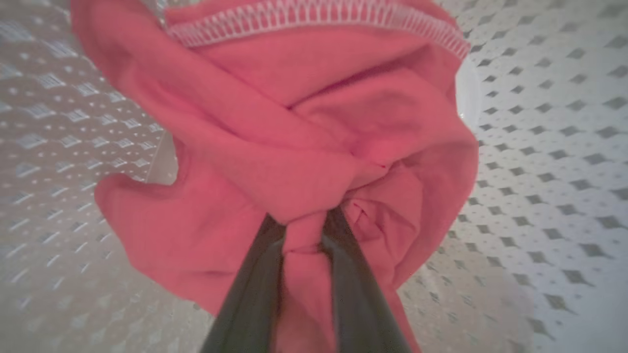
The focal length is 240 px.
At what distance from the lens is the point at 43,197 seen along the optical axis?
0.090 m

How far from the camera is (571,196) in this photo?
10.7 cm

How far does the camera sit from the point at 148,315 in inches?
6.20

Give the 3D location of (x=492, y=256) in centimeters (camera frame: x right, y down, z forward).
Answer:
(10.0, 4.8, 13.0)

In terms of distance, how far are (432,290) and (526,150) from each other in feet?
0.327

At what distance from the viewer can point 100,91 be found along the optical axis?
0.305 feet

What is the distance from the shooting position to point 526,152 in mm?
132

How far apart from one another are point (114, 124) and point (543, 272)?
0.209 metres

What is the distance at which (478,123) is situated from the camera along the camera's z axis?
15.8 cm

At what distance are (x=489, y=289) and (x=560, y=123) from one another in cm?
9.3

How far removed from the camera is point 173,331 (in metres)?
0.162

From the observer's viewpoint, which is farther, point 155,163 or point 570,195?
point 155,163

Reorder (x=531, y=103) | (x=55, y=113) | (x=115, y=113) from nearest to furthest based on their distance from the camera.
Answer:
(x=55, y=113) → (x=115, y=113) → (x=531, y=103)

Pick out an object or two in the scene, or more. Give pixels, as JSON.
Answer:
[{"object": "red clothing", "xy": [294, 123]}]

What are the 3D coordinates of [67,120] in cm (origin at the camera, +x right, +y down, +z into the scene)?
(-9.0, -1.8, 8.6)

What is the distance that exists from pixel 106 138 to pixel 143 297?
11.8cm

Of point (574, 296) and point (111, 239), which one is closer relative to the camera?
point (574, 296)

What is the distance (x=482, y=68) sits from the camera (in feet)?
0.459
